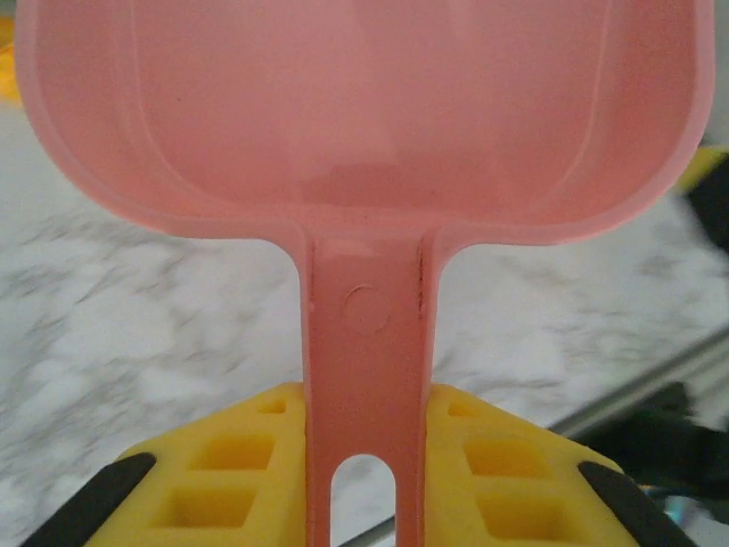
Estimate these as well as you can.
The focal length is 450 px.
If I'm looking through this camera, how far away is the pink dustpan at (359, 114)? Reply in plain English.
The depth is 11.8 cm.
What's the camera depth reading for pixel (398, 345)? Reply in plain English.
Pixel (398, 345) sits about 8.7 cm away.
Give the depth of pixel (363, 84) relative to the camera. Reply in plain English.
About 11.8 cm from the camera.
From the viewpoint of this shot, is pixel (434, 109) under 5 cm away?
No.
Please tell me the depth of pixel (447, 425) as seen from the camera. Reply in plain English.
It's about 7.6 cm away.
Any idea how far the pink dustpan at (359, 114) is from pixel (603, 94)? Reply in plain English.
About 6.4 cm, straight-line.
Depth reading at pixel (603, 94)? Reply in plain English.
11.5 cm, roughly.
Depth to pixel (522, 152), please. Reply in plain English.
About 11.9 cm from the camera.
